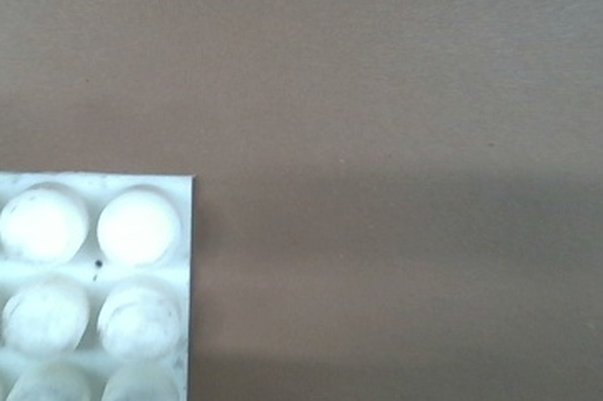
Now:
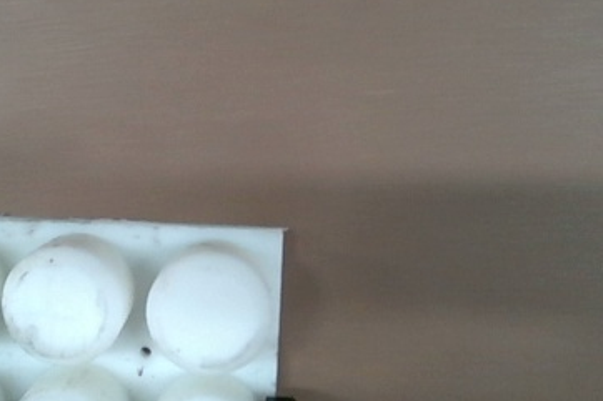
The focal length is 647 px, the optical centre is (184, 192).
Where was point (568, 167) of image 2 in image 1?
out of view
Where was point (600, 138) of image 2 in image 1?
out of view
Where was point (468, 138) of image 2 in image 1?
out of view
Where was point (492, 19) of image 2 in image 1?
out of view
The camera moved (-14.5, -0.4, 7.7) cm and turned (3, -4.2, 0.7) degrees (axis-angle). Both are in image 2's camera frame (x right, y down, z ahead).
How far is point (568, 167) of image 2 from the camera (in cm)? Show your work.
Same point in image 1: out of view, so can't triangulate
Estimated depth ≈ 14.8 cm
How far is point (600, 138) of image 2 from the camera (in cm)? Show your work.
Same point in image 1: out of view, so can't triangulate
Estimated depth ≈ 14.7 cm
